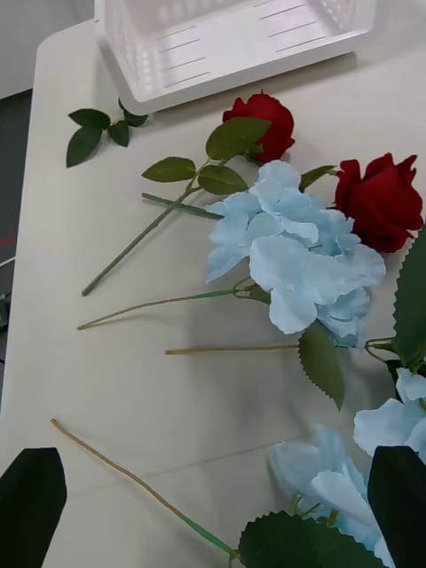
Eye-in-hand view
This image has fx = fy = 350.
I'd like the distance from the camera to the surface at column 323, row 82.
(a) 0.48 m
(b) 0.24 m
(a)

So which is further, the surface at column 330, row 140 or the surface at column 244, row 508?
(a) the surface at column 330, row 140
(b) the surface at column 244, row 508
(a)

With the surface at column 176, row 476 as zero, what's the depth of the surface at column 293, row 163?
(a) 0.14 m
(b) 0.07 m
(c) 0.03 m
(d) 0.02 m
(a)

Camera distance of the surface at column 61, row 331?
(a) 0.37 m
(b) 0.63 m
(a)

